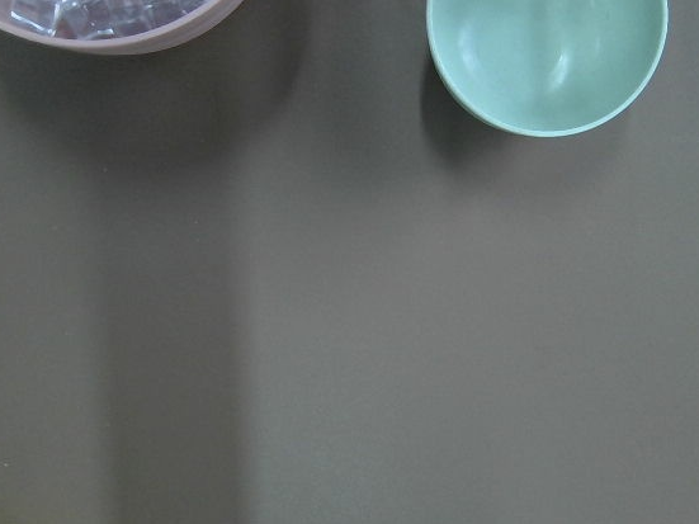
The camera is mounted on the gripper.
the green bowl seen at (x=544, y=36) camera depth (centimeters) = 37.2
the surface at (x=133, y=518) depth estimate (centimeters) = 38.7
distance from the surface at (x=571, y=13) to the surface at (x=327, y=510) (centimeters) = 35.8
